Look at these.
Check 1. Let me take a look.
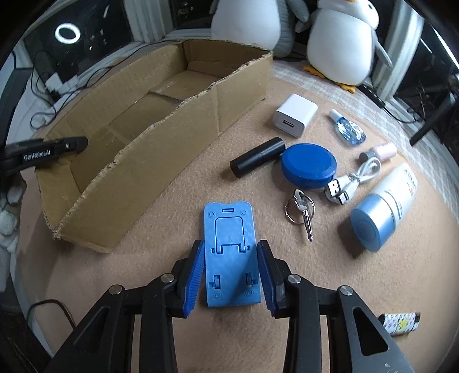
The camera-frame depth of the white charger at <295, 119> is 0.152m.
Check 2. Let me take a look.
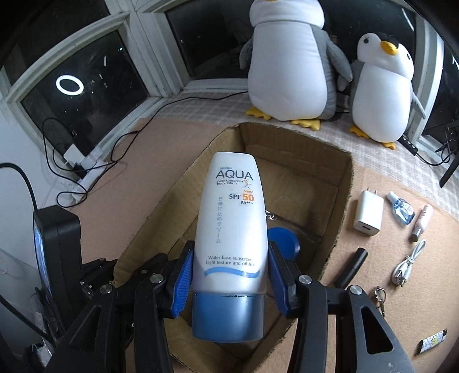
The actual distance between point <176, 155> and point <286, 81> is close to 0.239m.
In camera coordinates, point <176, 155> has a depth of 0.320m.
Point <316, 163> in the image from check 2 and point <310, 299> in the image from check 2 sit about 0.188m from each other.
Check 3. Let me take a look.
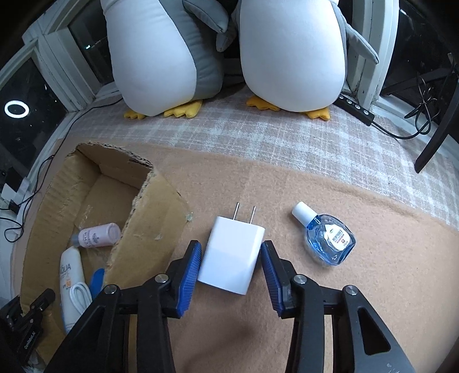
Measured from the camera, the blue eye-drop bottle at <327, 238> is 0.109m away.
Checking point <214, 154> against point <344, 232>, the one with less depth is point <344, 232>.
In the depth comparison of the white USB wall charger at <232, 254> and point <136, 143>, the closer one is the white USB wall charger at <232, 254>.
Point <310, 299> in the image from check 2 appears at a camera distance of 0.060m.
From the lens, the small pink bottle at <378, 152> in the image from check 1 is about 0.144m away.
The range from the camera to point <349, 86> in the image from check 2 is 0.223m.
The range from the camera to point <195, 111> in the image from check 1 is 0.113m.
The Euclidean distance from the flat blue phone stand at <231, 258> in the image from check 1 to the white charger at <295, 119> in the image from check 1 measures 0.139m.
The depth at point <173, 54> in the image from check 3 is 0.141m.
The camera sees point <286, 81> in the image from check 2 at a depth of 0.232m.
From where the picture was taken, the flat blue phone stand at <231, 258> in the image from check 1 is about 0.116m away.
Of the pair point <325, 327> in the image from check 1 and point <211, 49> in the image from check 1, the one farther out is point <211, 49> in the image from check 1.
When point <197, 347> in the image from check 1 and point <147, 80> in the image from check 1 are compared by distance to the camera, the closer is point <197, 347> in the image from check 1.
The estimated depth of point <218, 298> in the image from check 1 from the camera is 0.106m.
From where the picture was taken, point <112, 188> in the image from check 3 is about 0.173m away.
